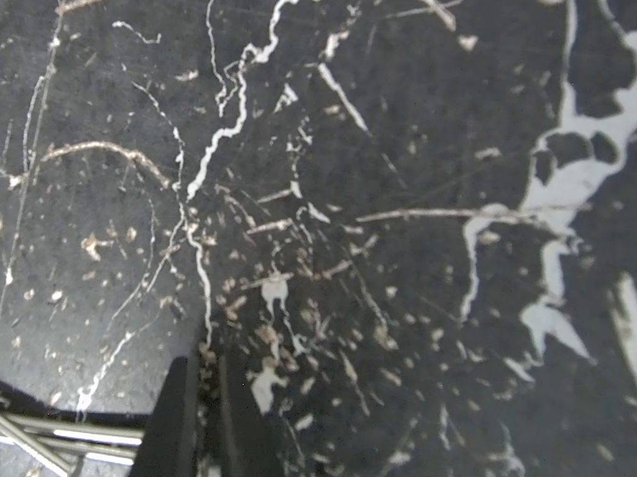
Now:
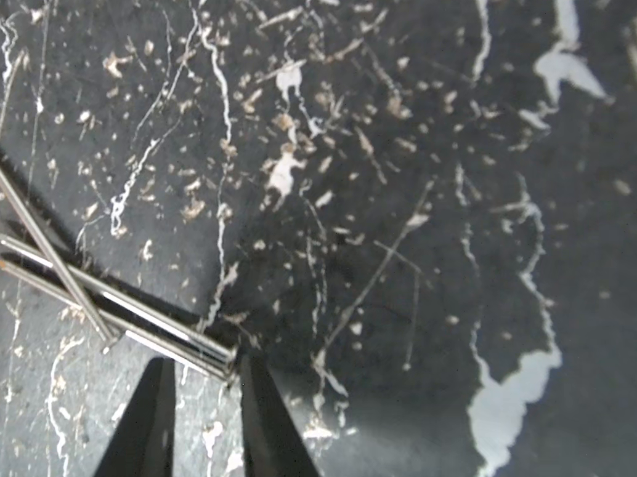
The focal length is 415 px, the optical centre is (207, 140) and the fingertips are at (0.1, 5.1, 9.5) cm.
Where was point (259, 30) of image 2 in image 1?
[247, 235]
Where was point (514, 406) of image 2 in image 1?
out of view
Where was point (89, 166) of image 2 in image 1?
[57, 350]
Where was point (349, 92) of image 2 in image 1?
[336, 313]
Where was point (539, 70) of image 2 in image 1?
[525, 320]
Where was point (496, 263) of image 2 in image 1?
out of view
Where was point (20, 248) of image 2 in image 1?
out of view
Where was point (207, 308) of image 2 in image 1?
out of view
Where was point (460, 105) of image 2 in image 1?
[446, 344]
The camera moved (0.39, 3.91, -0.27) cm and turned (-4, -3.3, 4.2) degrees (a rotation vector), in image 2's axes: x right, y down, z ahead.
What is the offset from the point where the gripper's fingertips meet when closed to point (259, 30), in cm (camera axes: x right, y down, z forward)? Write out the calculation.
Match in image 1: (247, 235)
Lens distortion: small
With the camera's turn undone = (247, 235) rotated by (4, 3.3, -4.2) degrees = (276, 202)
Shift in y = 202 − 30 = 172 px
Pixels from centre = 202 − 140 = 62 px
Depth = (focal length × move down − pixels from centre × move ahead) ÷ shift = (415 × 3.91 − 62 × (-0.27)) ÷ 172 = (1622.65 − (-16.74)) ÷ 172 = 1639.39 ÷ 172 = 9.5 cm
Right of the camera = (x − centre x) × depth ÷ focal length = (259 − 207) × 9.5 ÷ 415 = 1.2 cm
Down from the camera = (y − centre y) × depth ÷ focal length = (30 − 140) × 9.5 ÷ 415 = -2.5 cm
Offset = (right, down, depth) − fingertips = (1.2, -2.5, 9.5) − (0.1, 5.1, 9.5) = (1.1, -7.6, 0.0) cm
Is that point where the fingertips would close? no
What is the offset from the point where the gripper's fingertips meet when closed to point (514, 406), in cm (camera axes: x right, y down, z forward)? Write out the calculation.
Match in image 1: out of view, so can't triangulate
Estimated depth ≈ 9.3 cm
Right of the camera ≈ 6.9 cm
Down from the camera ≈ 5.6 cm
Offset = (right, down, depth) − fingertips = (6.9, 5.6, 9.3) − (0.1, 5.1, 9.5) = (6.8, 0.5, -0.2) cm
Is that point where the fingertips would close? no
